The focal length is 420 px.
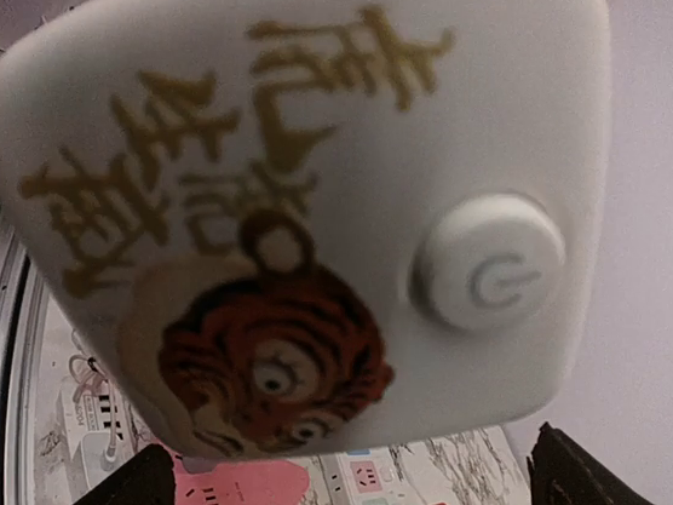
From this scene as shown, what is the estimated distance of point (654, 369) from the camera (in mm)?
514

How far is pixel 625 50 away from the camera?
0.663 m

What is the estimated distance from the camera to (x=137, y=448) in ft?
0.855

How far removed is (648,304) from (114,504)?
0.742 meters

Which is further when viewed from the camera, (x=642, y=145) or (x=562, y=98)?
(x=642, y=145)

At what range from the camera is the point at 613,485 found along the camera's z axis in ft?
0.206

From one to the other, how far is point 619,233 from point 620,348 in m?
0.203

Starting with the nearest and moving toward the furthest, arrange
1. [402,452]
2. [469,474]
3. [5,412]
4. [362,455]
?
[5,412]
[362,455]
[402,452]
[469,474]

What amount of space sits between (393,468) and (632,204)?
59.7cm

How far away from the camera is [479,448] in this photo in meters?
0.585

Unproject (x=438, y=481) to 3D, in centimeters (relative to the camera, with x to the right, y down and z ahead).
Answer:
(13.2, 29.6, 47.6)

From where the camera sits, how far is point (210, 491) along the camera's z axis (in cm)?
26.0

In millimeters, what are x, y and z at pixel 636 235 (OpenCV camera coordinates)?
(519, -32, 597)

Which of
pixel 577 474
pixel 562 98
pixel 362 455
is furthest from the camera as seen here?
pixel 362 455

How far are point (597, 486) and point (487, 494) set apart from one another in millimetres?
568

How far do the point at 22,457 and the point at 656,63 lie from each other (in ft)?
3.549

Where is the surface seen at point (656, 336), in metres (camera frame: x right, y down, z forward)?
(0.516, 0.132, 0.527)

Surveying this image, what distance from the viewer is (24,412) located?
0.236m

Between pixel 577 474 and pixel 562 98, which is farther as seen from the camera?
pixel 577 474

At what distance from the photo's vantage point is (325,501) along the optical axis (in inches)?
14.13

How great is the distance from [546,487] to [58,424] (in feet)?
1.047

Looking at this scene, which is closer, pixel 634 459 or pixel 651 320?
pixel 634 459

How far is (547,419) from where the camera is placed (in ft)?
2.045
